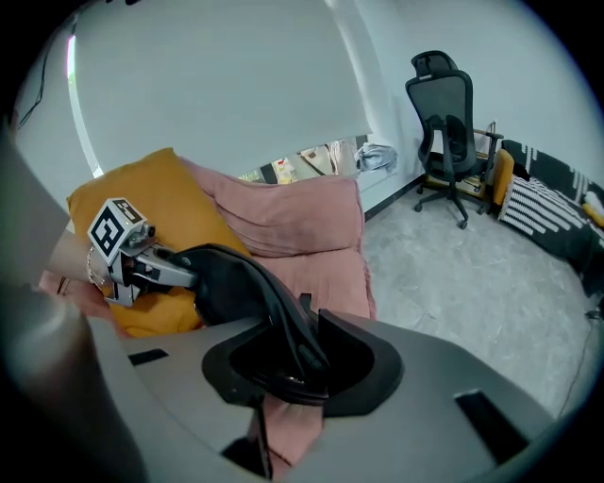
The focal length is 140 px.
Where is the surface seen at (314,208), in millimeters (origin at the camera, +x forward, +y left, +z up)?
(303, -22, 72)

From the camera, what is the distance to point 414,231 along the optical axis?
2.882ft

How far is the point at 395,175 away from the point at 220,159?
1.336 metres

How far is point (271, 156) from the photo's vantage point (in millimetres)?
734

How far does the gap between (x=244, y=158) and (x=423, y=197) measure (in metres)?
1.537

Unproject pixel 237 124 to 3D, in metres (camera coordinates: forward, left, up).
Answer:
(0.576, 0.345, 0.598)

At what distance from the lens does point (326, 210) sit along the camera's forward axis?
302 millimetres

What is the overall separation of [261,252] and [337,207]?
237 mm

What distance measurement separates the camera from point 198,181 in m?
0.394

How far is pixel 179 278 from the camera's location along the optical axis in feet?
0.574

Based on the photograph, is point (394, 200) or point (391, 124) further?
point (394, 200)

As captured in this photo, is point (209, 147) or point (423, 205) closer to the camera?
point (209, 147)

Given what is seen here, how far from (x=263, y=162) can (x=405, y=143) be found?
1.230 m

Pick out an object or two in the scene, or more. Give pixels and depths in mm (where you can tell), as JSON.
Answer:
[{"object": "black office chair", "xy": [444, 95]}, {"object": "backpack", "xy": [222, 274]}, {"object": "pink seat", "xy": [330, 254], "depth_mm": 321}]

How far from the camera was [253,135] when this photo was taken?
2.096 ft

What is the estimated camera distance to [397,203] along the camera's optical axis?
116.9cm

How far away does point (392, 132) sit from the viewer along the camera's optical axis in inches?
33.44

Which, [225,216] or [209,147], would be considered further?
[209,147]
